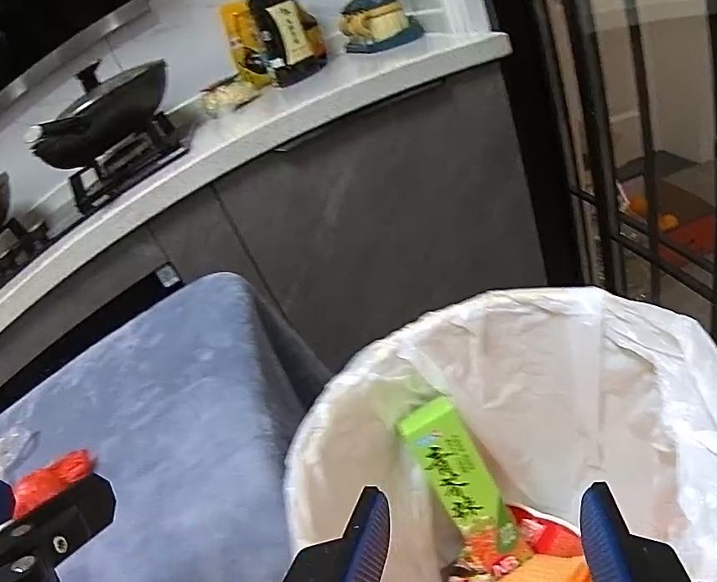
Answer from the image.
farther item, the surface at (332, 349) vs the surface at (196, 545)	surface at (332, 349)
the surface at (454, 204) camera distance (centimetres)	92.0
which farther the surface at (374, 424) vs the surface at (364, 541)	surface at (374, 424)
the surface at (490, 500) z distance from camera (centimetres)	34.0
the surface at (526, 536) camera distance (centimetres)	37.0
